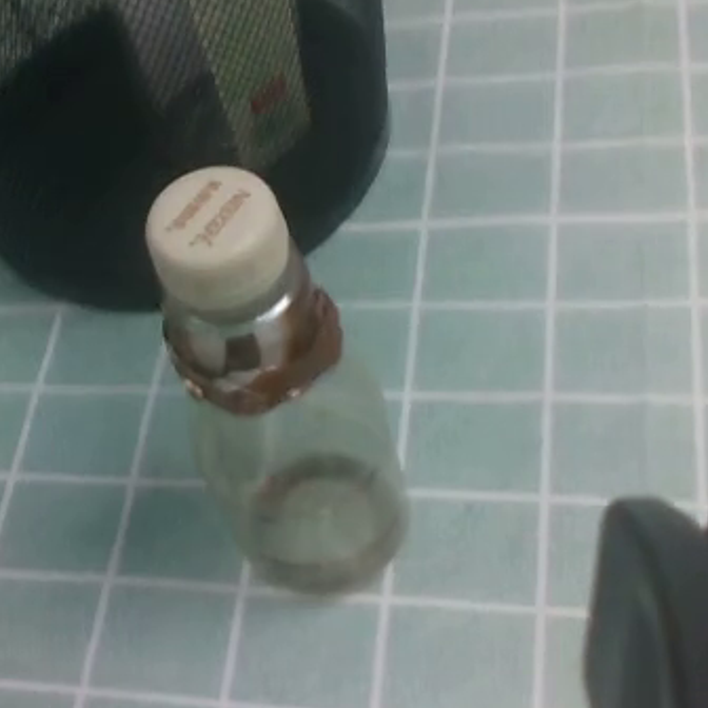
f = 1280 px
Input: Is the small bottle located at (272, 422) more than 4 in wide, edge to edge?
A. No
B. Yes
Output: A
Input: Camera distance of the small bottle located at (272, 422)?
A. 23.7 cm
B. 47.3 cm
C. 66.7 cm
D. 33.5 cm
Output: D
